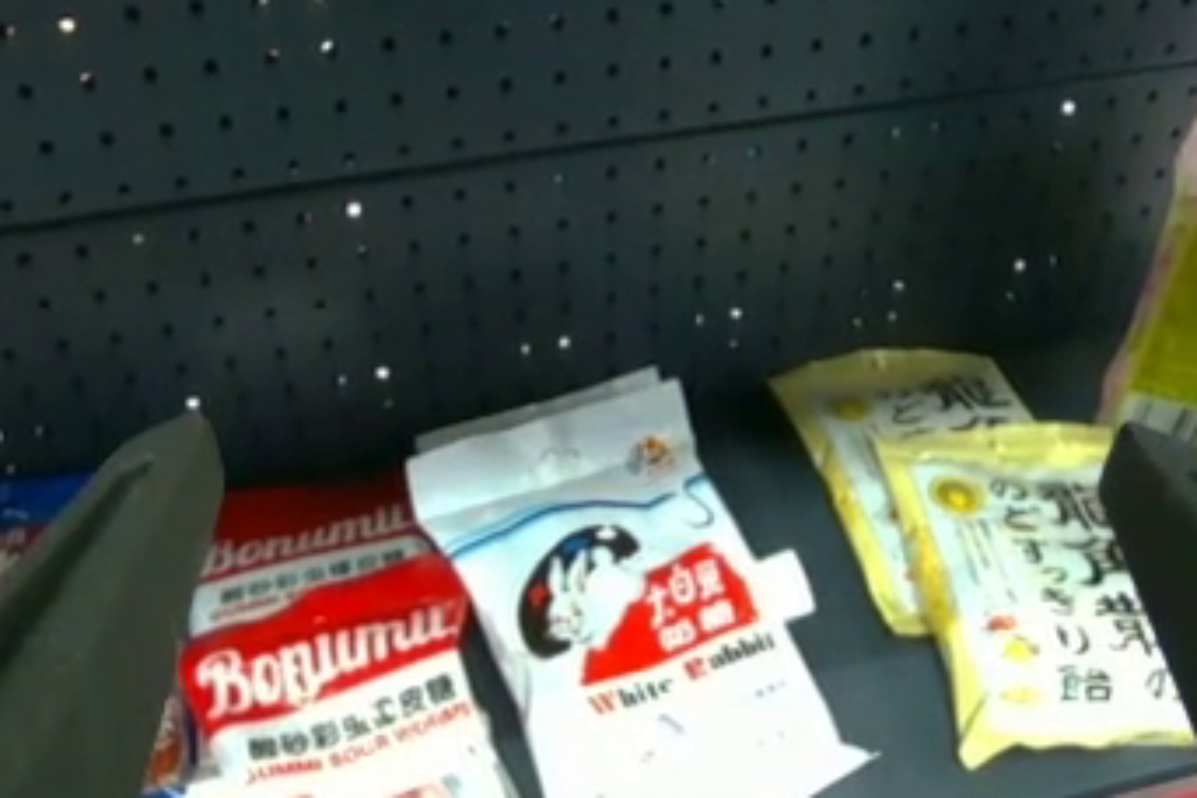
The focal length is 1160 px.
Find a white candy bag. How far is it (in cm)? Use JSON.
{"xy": [635, 610], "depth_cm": 50.4}
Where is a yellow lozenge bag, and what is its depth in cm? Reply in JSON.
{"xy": [1062, 684], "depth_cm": 50.1}
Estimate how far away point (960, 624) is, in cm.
52.0
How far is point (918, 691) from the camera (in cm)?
52.0
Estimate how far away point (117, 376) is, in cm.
55.5
